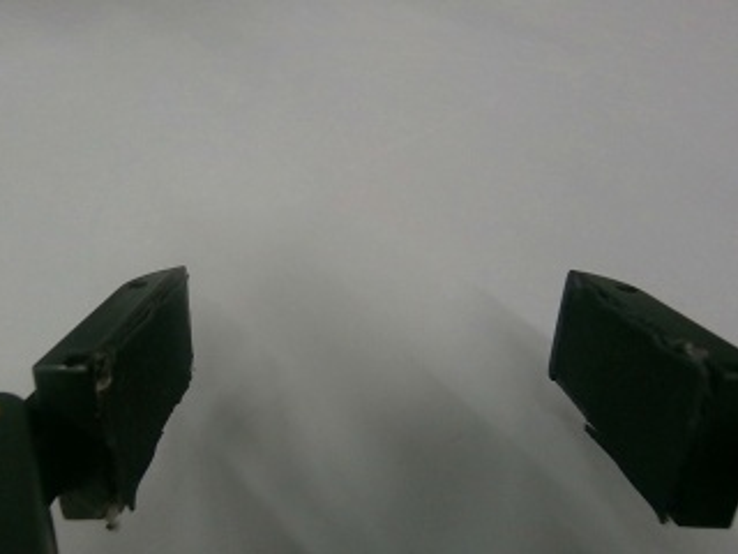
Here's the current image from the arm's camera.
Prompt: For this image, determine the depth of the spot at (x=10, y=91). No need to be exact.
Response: 166 millimeters

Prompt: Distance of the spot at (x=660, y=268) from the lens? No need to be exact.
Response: 160 millimeters

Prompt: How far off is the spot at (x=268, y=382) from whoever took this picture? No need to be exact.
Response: 119 millimeters

